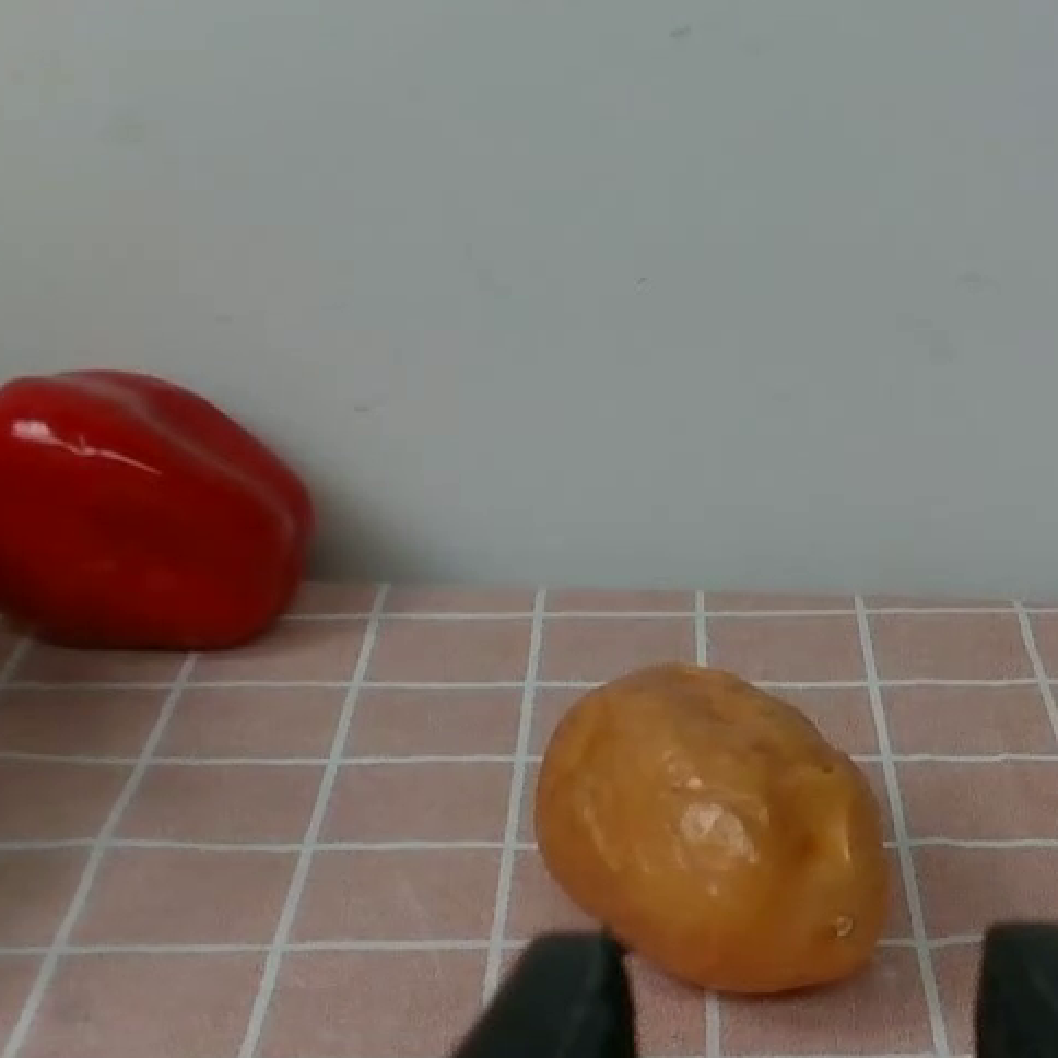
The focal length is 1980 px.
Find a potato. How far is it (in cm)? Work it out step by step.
Position in the image: (715, 825)
Opposite edges: (567, 708), (870, 958)
Apparent size = sqrt((870 - 567)^2 + (958 - 708)^2) = 393 px
Real size: about 8.3 cm
Depth = focal length * real size / apparent size = 1980 * 8.3 / 393 = 41.8 cm
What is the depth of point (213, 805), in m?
0.475
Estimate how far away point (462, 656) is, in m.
0.540
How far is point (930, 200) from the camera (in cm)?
53.3
